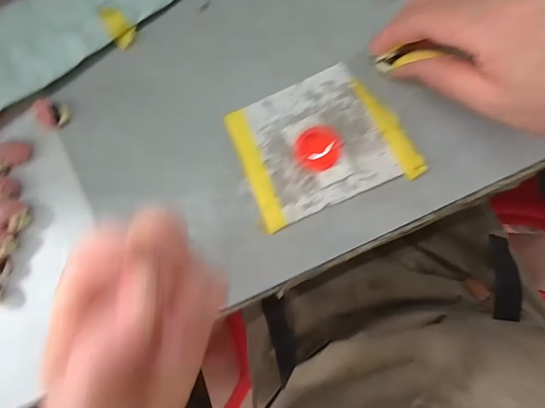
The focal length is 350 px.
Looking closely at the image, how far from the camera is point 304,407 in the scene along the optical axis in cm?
24.5

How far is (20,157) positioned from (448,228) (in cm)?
39.2

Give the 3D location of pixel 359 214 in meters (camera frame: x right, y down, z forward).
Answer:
(0.060, 0.007, 0.242)

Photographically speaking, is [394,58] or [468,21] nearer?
[468,21]

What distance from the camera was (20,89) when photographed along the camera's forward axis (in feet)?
0.848

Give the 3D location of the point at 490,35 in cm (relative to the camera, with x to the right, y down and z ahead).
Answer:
(10.9, -8.4, 17.5)

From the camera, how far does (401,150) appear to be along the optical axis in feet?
0.779

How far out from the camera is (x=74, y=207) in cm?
25.8

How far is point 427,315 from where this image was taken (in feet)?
1.077

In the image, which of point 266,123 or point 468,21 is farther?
point 266,123

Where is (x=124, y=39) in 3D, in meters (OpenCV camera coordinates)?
(-0.110, -0.123, 0.258)

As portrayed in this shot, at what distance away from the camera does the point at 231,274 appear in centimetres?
25.2

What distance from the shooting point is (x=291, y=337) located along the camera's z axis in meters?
0.359

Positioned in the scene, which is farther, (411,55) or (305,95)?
(305,95)

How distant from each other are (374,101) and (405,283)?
0.628 feet

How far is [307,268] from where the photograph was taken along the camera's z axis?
0.247 meters

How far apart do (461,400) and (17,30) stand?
38.6cm

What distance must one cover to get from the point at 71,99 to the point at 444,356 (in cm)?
32.3

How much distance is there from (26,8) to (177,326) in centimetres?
27.4

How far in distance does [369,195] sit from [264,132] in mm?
86

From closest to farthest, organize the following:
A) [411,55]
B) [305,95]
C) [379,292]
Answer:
[411,55], [305,95], [379,292]

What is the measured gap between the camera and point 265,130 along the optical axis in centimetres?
25.0

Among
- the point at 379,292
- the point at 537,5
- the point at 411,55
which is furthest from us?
the point at 379,292
